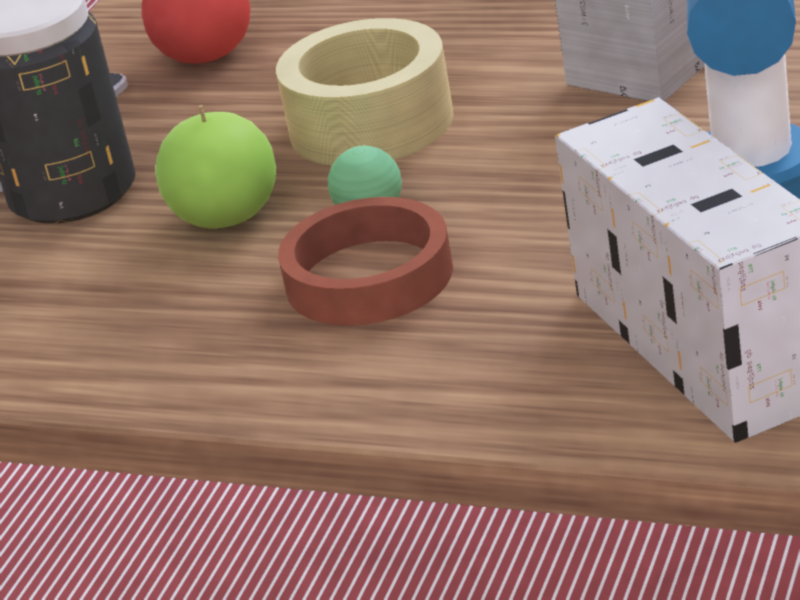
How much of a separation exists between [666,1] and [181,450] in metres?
0.42

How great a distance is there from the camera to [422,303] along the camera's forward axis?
114.9cm

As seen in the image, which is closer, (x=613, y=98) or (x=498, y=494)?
(x=498, y=494)

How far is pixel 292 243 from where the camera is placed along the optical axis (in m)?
1.18

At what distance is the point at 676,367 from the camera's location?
1039 millimetres

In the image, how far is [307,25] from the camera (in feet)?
4.84

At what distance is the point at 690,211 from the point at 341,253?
0.893 feet

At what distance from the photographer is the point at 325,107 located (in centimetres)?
127.5

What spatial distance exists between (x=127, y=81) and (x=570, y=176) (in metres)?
0.46

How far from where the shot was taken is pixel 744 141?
114.0cm

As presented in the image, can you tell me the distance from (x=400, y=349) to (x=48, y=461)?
196 mm

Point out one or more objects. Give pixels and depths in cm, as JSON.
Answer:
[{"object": "box", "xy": [688, 260], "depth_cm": 98.0}, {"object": "ball", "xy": [363, 175], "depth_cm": 120.9}]

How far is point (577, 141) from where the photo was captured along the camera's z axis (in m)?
1.07

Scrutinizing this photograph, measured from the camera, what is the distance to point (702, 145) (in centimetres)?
104.7

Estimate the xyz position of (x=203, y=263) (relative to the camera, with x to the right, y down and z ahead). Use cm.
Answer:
(-11.3, -2.1, 122.5)

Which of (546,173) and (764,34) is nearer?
(764,34)

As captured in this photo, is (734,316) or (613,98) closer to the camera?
(734,316)

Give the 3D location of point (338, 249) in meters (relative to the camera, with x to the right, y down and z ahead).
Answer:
(-0.035, -0.029, 1.212)
